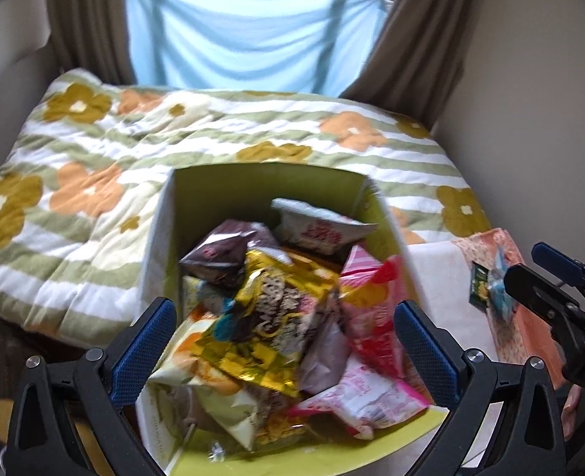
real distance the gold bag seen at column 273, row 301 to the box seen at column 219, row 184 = 16.0 centimetres
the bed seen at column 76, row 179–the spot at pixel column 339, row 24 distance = 136.7 centimetres
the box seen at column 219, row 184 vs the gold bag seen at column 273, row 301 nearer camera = the gold bag
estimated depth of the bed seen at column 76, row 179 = 55.0 centimetres
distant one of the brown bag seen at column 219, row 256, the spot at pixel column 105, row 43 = the spot at pixel column 105, row 43
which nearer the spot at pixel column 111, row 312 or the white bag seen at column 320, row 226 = the white bag seen at column 320, row 226
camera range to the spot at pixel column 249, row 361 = 18.0 centimetres
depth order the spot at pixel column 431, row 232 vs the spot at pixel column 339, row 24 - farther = the spot at pixel column 339, row 24
